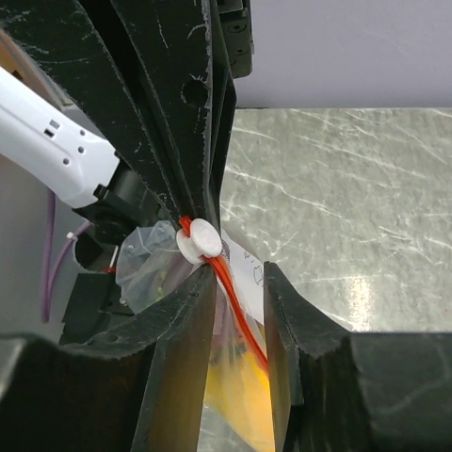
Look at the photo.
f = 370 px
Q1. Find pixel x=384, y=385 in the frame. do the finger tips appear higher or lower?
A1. higher

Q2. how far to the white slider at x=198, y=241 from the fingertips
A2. 23 millimetres

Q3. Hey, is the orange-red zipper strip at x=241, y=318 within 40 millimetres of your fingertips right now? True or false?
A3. true

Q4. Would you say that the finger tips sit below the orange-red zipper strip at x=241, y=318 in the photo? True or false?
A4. false

